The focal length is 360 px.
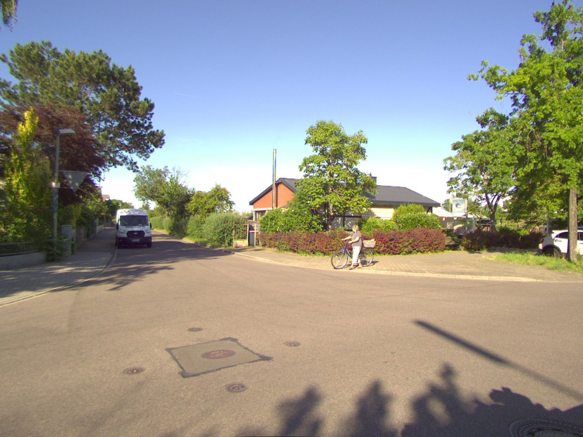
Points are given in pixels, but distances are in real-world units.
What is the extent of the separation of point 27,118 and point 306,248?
12.8m

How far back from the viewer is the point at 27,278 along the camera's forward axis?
350 inches

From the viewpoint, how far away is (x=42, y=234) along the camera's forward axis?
39.3 feet

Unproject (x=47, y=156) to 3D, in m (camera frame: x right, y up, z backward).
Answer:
(-10.65, 2.59, -15.26)

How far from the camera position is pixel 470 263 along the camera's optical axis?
14.6m

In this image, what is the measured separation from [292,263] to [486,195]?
2331cm

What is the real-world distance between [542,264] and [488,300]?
364 inches

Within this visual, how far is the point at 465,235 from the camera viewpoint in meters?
22.1

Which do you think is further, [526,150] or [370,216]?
[370,216]

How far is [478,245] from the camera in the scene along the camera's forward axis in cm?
2242

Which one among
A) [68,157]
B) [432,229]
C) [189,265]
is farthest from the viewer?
[432,229]

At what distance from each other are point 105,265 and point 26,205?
120 inches

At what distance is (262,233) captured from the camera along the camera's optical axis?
22.2 metres

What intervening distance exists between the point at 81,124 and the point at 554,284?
19016 millimetres

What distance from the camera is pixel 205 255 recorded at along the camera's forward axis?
1631 centimetres

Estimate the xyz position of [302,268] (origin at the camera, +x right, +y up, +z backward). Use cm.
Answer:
(38, -166, -1242)

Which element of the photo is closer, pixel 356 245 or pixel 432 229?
pixel 356 245

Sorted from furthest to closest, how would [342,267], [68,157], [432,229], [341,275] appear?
[432,229] > [68,157] > [342,267] > [341,275]

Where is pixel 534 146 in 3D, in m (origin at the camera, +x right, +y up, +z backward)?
(10.04, 2.84, -15.25)

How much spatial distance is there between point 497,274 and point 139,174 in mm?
50992

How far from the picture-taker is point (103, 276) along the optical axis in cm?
969

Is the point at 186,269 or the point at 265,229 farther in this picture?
the point at 265,229

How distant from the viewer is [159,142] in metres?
29.5
